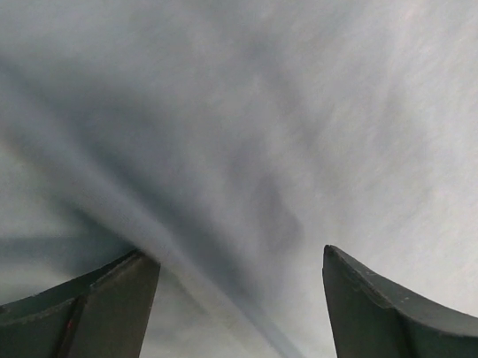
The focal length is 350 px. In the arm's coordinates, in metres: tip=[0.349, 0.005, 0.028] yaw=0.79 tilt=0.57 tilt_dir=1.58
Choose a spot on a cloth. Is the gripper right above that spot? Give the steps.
Cloth: at (238, 134)
Spot straight below the gripper: (225, 230)
Offset right in the image ≈ 0.007 m
Offset up in the image ≈ 0.045 m
Image right, in the arm's axes = (cos(yaw), sin(yaw)) = (cos(0.79), sin(0.79)) = (0.704, 0.710)
Image up, in the arm's axes = (-sin(yaw), cos(yaw)) = (-0.710, 0.704)
Move = offset right × image right + offset up × image up = 0.007 × (0.704, 0.710) + 0.045 × (-0.710, 0.704) = (-0.027, 0.037) m
New position = tip + move = (0.349, 0.005) + (-0.027, 0.037) = (0.322, 0.042) m
Distance to move = √((-0.027)² + 0.037²) = 0.046 m
Lined up (within 0.02 m)? 0.046 ≥ 0.02, so no
